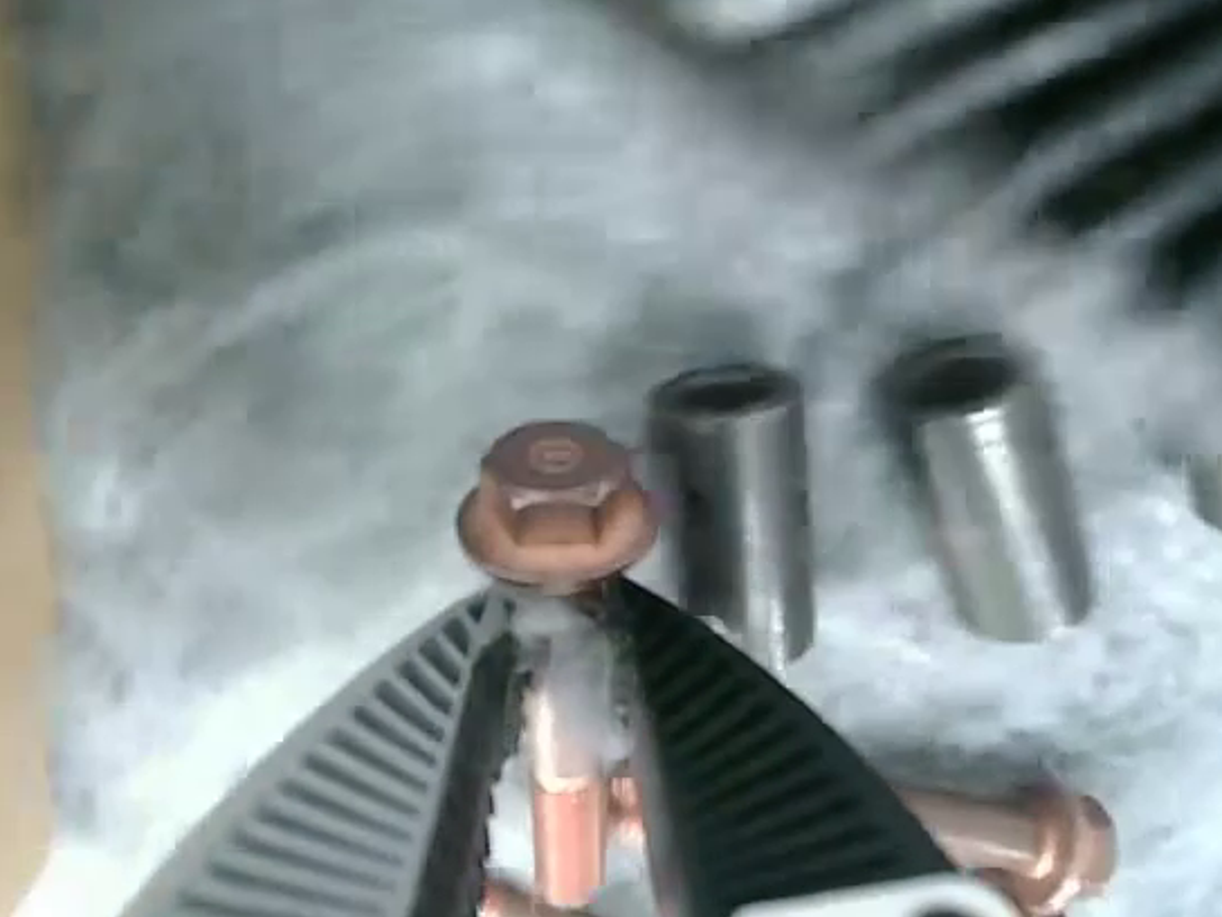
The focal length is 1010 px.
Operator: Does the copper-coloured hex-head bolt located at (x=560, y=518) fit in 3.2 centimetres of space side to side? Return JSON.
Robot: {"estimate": true}
